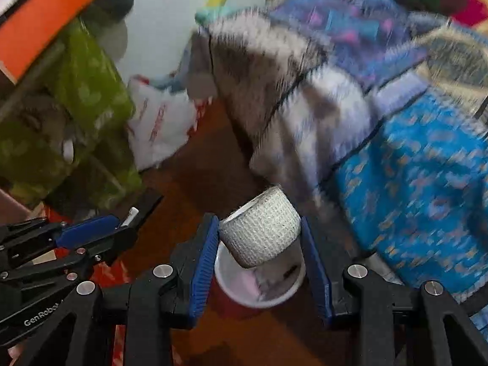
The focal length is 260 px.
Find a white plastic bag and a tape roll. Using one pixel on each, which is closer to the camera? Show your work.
White plastic bag: pixel (166, 115), depth ≈ 82.8 cm
Tape roll: pixel (264, 226), depth ≈ 10.8 cm
Depths: 10.8 < 82.8
Answer: tape roll
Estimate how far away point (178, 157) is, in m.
0.911
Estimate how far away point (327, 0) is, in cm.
41.7
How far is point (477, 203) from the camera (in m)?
0.214
